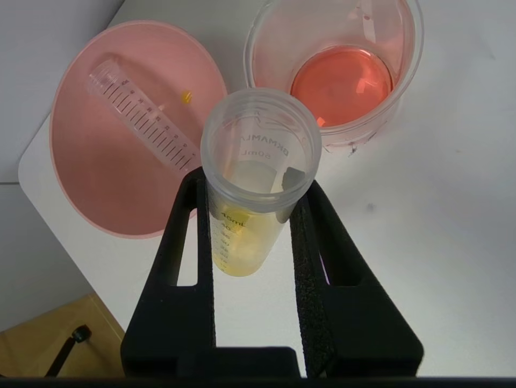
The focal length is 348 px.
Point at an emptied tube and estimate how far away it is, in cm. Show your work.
Pixel: (144, 121)
Opposite edges: (132, 131), (157, 107)
Span in pixels = √((157 − 132)² + (131 − 107)²) = 35 px
Actual span ≈ 2.6 cm
Distance = focal length × actual span / span in pixels = 348 × 2.6 / 35 = 25.9 cm
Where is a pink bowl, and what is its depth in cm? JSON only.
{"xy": [93, 178], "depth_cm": 28.5}
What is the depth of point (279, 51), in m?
0.210
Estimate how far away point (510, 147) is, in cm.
22.0
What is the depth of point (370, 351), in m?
0.064
